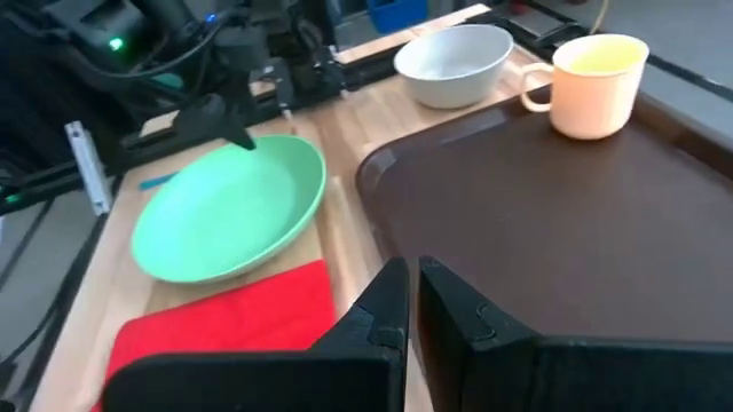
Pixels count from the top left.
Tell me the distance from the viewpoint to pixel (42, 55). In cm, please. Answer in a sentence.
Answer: Looking through the camera, pixel (42, 55) is about 52.3 cm away.
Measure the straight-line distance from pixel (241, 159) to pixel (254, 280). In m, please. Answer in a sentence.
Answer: From pixel (241, 159) to pixel (254, 280) it is 0.219 m.
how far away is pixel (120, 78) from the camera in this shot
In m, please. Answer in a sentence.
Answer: The camera is separated from pixel (120, 78) by 0.340 m.
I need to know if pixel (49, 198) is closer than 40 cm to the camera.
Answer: no
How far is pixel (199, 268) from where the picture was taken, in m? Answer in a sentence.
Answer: Pixel (199, 268) has a depth from the camera of 0.434 m.
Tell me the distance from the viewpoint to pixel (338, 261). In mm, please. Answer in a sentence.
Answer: Looking through the camera, pixel (338, 261) is about 401 mm away.
